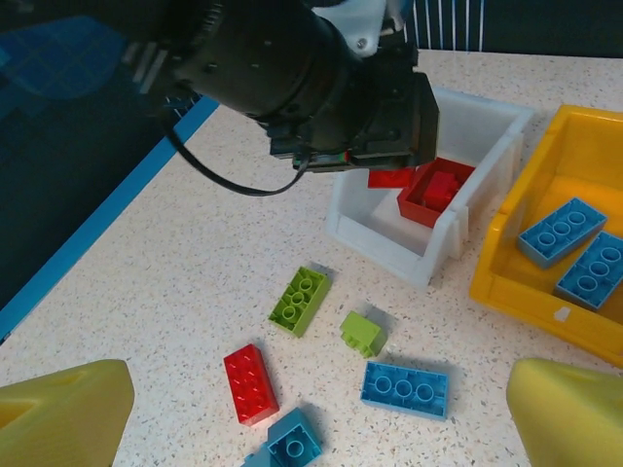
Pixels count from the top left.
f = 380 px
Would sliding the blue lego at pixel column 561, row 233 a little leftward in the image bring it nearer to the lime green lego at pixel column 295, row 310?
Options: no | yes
yes
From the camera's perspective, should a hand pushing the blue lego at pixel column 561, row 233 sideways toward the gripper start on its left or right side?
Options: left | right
right
